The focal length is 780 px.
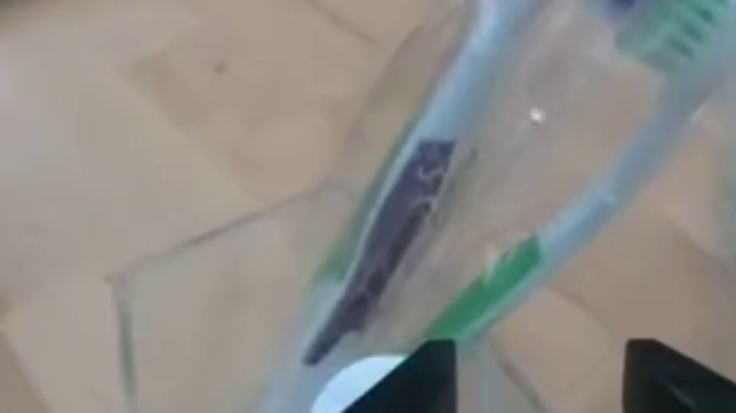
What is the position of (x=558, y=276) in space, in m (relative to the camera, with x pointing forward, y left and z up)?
(0.250, -0.063, -0.023)

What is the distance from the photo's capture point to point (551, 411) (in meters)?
0.217

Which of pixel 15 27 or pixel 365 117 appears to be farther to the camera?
pixel 15 27

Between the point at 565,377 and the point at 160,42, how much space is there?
0.251m

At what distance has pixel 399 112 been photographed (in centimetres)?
31.3

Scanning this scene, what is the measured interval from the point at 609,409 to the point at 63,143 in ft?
0.796

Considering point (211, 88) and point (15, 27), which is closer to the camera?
point (211, 88)

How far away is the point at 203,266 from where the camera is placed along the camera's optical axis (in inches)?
10.95

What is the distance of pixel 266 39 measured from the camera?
36.6cm

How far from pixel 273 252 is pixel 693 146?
157 millimetres

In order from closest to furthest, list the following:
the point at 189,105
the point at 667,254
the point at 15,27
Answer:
1. the point at 667,254
2. the point at 189,105
3. the point at 15,27

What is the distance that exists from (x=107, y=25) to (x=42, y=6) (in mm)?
46

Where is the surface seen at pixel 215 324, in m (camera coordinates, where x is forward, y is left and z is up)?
(0.260, 0.049, -0.039)

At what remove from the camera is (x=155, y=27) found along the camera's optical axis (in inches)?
15.20

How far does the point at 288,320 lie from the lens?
256 millimetres

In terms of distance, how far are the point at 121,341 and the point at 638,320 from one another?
0.165 metres

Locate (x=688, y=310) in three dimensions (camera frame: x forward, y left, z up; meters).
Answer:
(0.232, -0.100, -0.032)

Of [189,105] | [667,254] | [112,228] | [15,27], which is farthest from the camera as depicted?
[15,27]

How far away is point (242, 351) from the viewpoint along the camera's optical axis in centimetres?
25.1

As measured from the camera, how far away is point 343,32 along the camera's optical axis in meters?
0.360

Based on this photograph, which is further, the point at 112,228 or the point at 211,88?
the point at 211,88

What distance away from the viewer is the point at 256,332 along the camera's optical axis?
0.255 meters

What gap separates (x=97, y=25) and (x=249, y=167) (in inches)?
5.54
